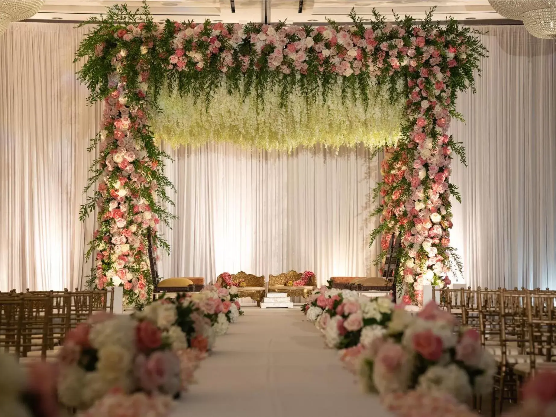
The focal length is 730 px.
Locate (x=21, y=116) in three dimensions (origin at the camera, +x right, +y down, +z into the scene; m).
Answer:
(-4.41, -1.58, 12.63)

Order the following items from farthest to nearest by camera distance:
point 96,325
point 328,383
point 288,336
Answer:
point 288,336 > point 328,383 > point 96,325

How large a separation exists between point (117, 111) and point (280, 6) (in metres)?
3.46

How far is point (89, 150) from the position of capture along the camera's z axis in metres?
10.2

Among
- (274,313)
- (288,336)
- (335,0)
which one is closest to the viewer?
(288,336)

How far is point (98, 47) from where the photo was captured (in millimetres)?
9810

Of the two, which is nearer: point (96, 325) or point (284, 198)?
point (96, 325)

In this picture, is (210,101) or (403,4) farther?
(403,4)

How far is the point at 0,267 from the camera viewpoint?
12.5 m

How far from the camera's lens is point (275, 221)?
13.6 meters

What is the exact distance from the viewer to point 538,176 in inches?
502

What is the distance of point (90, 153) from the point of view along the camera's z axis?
504 inches

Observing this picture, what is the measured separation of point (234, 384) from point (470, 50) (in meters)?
7.86

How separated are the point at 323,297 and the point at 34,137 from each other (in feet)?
26.7

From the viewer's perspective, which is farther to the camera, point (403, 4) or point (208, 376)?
point (403, 4)

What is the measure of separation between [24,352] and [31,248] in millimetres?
7543

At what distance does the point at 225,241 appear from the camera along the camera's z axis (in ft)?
44.3

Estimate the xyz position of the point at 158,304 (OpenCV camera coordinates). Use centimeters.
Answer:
(-57, 46, 349)

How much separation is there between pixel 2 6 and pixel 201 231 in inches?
219

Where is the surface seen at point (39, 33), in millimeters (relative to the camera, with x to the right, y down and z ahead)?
(-4135, -3032, 12715)

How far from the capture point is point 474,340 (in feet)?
9.40

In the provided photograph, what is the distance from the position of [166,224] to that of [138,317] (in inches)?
334

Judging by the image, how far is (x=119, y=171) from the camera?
986 cm
